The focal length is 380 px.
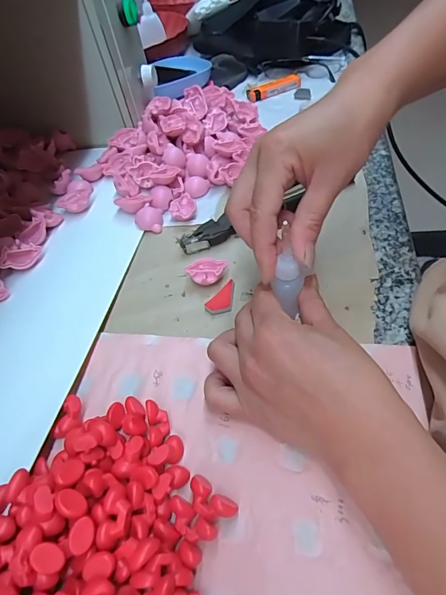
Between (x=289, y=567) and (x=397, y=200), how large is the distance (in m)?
0.329

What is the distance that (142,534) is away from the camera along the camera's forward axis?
0.209 meters

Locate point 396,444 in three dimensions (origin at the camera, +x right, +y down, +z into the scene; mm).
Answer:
(85, 72, 188)

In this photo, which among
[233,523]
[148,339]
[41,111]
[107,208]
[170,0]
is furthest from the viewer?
[170,0]

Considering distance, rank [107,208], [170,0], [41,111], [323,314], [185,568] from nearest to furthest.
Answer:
[185,568], [323,314], [107,208], [41,111], [170,0]

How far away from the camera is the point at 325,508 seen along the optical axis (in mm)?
219

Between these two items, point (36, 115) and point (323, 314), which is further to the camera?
point (36, 115)

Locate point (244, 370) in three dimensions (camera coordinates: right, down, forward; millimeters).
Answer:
(14, 45, 237)

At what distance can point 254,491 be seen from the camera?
0.230 metres

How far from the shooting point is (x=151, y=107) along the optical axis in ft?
1.553

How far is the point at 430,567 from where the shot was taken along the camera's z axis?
0.165 m

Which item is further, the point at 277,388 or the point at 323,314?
the point at 323,314

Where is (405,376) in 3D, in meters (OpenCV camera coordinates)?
(0.125, 0.054, 0.262)

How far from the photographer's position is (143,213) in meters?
0.405

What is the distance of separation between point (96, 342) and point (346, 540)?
0.737 feet

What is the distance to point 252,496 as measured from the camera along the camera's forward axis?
22.9cm

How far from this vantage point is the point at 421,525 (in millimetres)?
173

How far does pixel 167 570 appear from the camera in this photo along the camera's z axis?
195 mm

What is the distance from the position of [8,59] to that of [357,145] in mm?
557

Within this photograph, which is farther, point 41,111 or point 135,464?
point 41,111

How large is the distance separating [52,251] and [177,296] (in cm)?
14.4

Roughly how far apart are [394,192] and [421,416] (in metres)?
0.239

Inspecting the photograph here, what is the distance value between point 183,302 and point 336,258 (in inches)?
5.66
